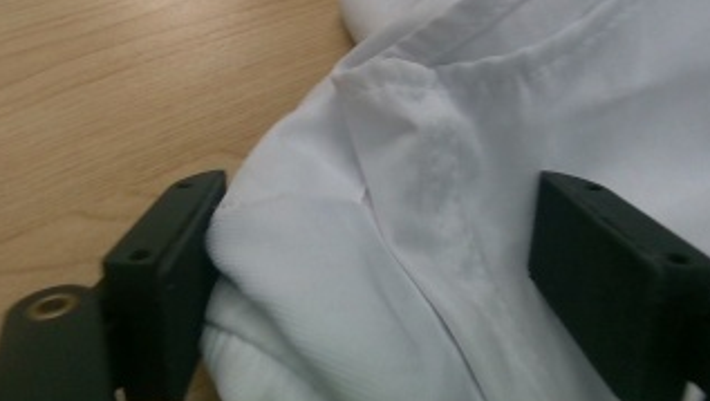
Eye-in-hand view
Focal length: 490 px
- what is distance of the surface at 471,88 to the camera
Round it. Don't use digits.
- eleven centimetres
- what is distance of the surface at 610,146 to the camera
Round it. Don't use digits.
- eleven centimetres
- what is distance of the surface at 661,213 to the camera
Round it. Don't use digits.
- ten centimetres
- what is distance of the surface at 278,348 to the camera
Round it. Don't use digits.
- eight centimetres
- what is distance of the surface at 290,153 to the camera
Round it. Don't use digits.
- nine centimetres
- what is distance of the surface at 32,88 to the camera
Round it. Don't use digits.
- twelve centimetres
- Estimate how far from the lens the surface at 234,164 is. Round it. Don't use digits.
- twelve centimetres
